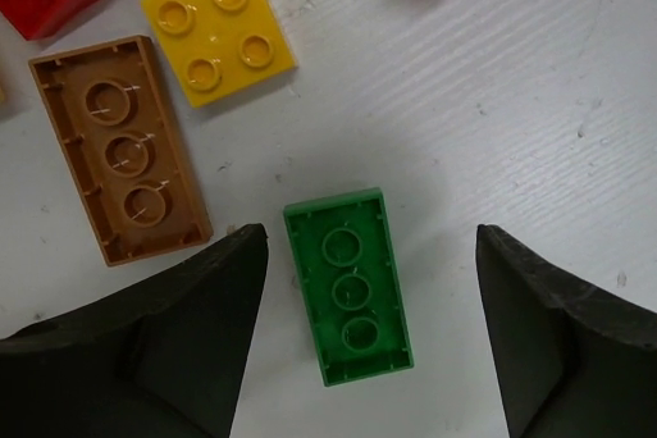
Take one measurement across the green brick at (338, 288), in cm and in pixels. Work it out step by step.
Real span ≈ 3.1 cm
Opposite edges: (304, 296), (395, 277)
Span in pixels = √((395 - 304)² + (296 - 277)²) = 93 px
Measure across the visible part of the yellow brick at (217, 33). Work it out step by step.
Real span ≈ 3.1 cm
Opposite edges: (166, 56), (271, 10)
Span in pixels = √((271 - 166)² + (56 - 10)²) = 115 px
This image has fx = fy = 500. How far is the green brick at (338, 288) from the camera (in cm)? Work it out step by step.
Distance from the camera = focal length · real span / span in pixels = 500 · 3.1 / 93 = 16.7 cm
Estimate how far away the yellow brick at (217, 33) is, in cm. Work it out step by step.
Distance from the camera = focal length · real span / span in pixels = 500 · 3.1 / 115 = 13.5 cm
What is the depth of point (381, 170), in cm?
16.8
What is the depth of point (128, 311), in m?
0.084
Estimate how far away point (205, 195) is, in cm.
16.3
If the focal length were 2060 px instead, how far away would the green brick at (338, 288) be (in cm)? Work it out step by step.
Distance from the camera = focal length · real span / span in pixels = 2060 · 3.1 / 93 = 68.7 cm
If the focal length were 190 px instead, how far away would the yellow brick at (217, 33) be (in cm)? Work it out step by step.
Distance from the camera = focal length · real span / span in pixels = 190 · 3.1 / 115 = 5.1 cm
